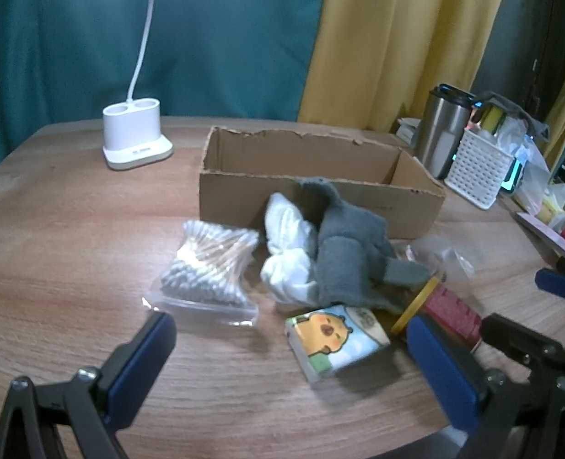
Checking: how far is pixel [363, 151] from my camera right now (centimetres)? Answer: Close to 35.4 centimetres.
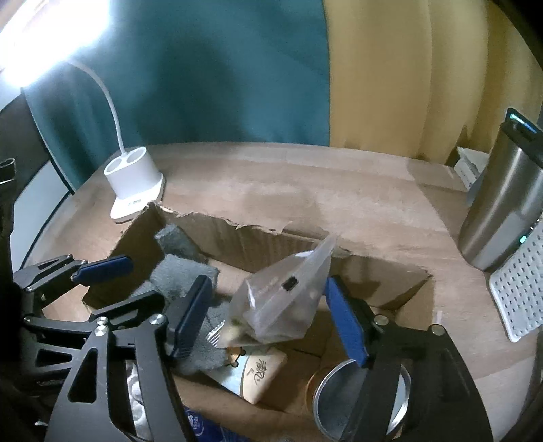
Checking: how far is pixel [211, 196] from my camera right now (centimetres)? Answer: Close to 29.0 centimetres.
